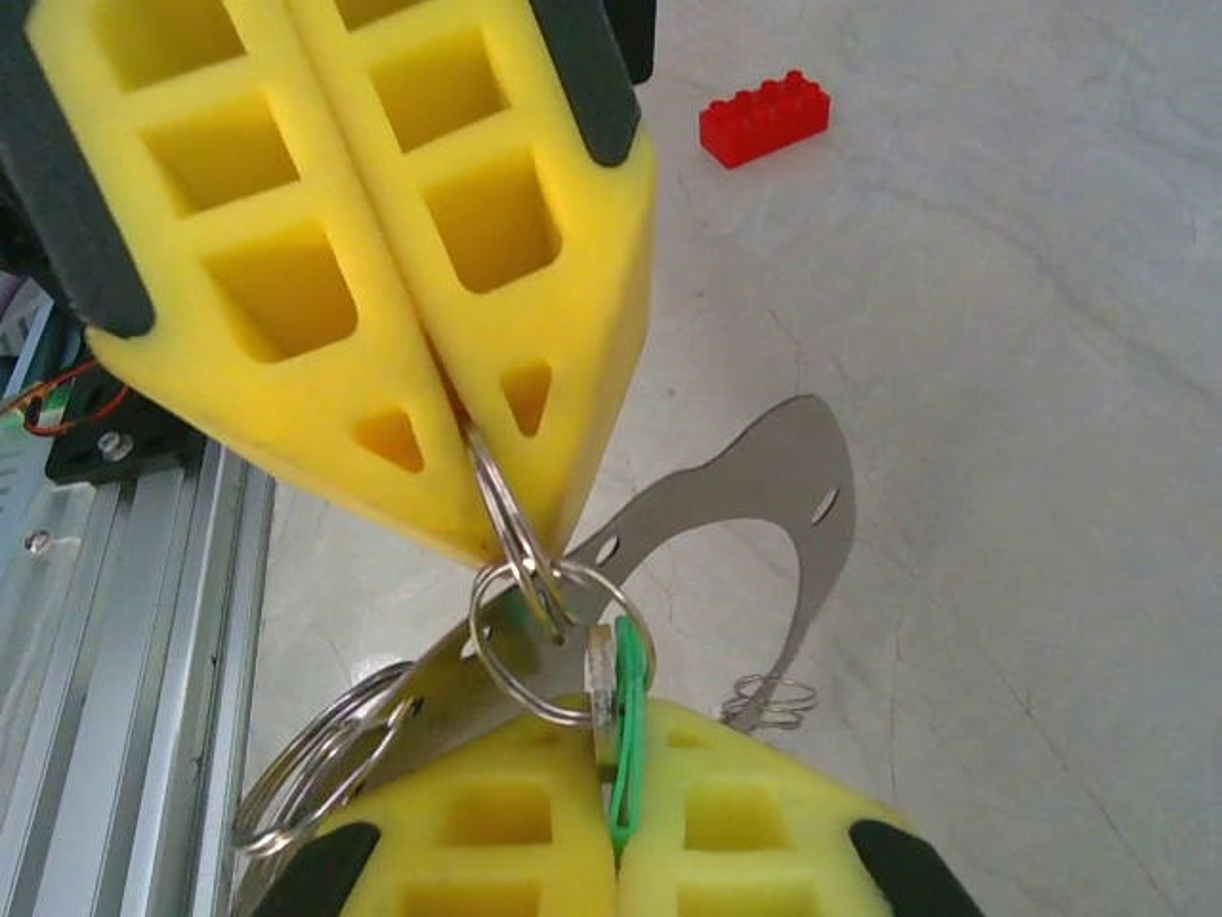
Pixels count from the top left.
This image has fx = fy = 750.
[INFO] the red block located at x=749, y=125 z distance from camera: 0.393 m
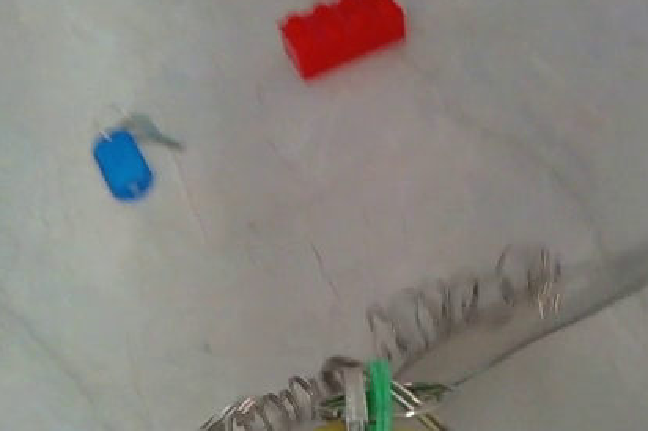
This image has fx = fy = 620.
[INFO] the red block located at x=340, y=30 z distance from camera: 0.330 m
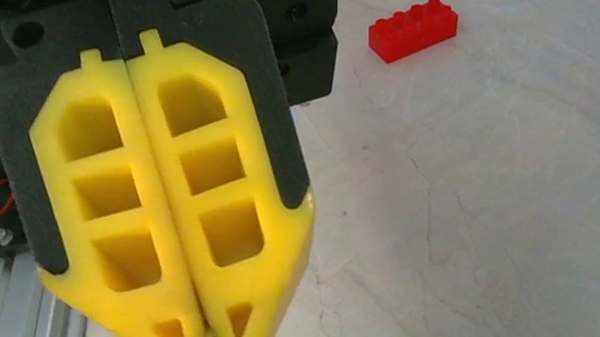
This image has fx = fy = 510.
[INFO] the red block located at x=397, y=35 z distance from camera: 0.402 m
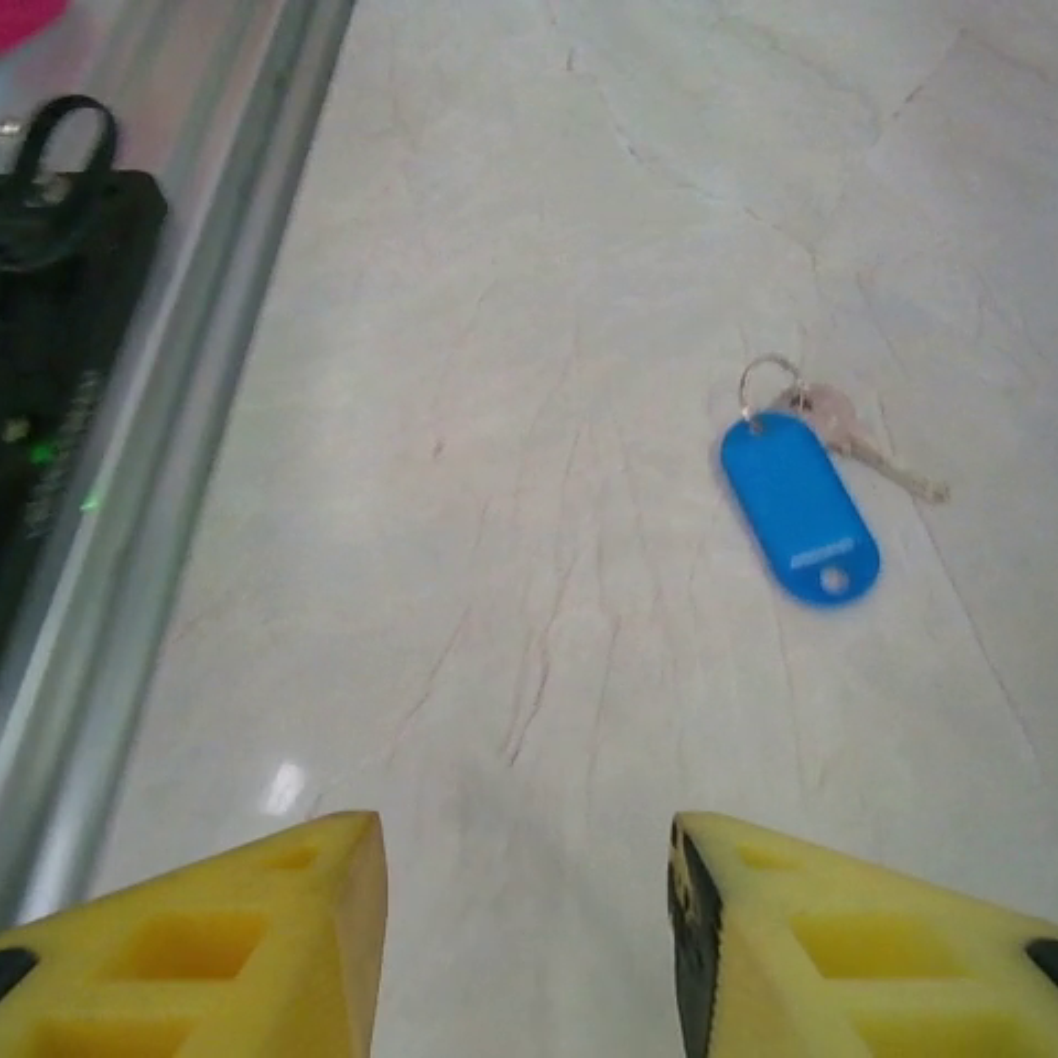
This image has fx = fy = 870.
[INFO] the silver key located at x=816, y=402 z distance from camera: 0.202 m
